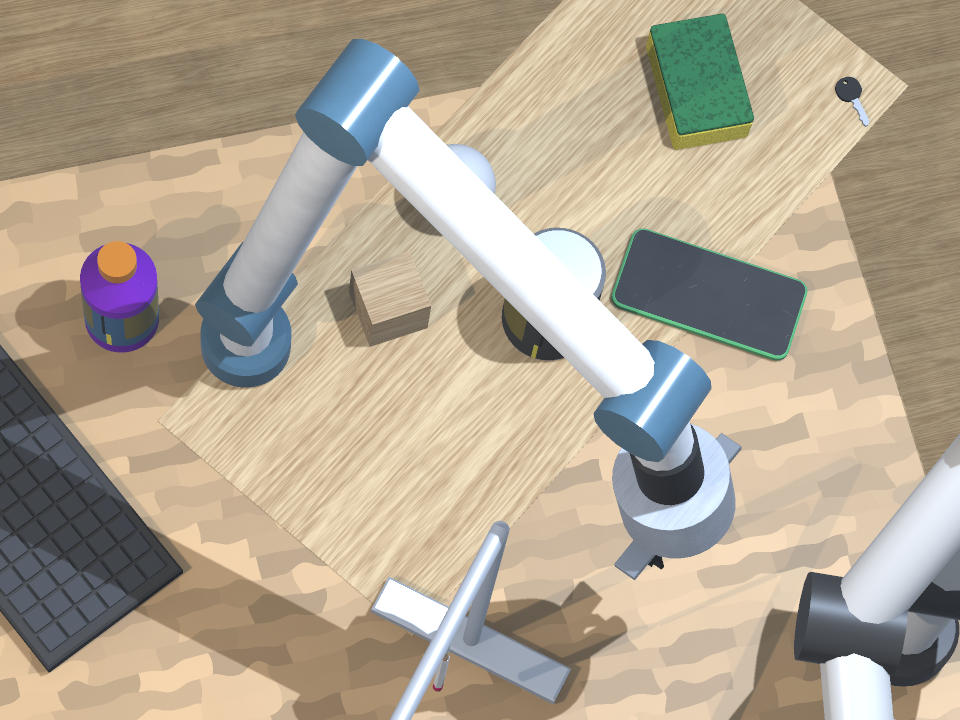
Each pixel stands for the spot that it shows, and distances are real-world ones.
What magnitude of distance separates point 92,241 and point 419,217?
0.268 meters

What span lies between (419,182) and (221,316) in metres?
0.451

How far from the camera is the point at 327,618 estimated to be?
2.499 m

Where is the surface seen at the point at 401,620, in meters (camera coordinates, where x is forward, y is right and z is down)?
(2.489, -0.061, 0.203)

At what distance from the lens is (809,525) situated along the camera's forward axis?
8.384 feet

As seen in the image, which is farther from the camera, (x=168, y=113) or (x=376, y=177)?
(x=168, y=113)

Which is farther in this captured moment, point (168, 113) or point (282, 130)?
point (168, 113)

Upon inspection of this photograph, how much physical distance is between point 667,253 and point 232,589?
17.90 inches

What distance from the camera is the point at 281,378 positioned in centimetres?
256.5

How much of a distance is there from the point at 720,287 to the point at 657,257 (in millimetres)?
57

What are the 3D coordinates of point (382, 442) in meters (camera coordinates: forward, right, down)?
(2.552, -0.078, 0.066)

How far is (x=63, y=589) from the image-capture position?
8.126 feet

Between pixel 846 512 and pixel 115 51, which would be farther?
pixel 115 51

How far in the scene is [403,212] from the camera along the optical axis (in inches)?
103.28

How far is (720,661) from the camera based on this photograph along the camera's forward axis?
251.0 cm

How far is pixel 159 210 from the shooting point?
2609mm

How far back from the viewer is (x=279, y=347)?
253.7cm
